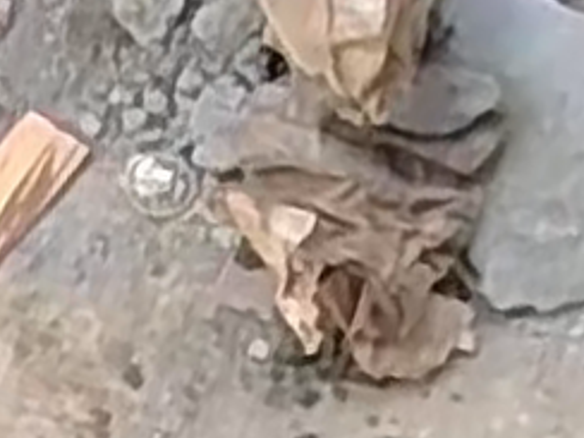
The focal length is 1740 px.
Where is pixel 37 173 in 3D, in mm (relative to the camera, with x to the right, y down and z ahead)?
(-114, -20, 778)

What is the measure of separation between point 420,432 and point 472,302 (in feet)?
0.202

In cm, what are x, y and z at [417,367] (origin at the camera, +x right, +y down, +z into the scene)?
(5.3, 6.3, 73.9)

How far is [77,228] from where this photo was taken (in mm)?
769

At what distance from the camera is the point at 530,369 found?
0.752 metres

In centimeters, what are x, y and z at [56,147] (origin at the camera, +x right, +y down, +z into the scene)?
(-10.6, -3.2, 78.3)

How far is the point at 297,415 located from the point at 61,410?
10.0 cm

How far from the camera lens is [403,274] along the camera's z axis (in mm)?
716

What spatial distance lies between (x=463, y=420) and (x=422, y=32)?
0.540 feet

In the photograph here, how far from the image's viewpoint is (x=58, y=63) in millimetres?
792

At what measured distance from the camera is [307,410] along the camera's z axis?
737 mm

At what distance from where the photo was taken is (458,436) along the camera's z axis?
73.9cm

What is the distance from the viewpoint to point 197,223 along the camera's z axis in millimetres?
767

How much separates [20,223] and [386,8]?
195 mm

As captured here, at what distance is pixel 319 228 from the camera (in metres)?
0.682

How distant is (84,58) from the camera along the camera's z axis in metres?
0.791
